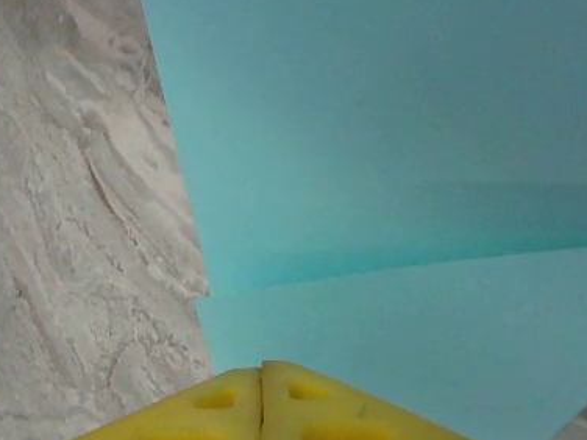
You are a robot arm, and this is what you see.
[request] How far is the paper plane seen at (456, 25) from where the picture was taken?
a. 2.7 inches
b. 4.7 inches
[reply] b
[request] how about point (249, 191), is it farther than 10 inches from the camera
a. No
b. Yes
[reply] a
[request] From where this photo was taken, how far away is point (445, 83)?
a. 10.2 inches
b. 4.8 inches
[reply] b
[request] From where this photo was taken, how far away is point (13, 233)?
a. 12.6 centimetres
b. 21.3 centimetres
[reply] b
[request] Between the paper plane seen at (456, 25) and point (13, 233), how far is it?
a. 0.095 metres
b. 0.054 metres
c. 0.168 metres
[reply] c
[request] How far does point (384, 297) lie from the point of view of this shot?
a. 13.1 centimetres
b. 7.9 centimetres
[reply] a
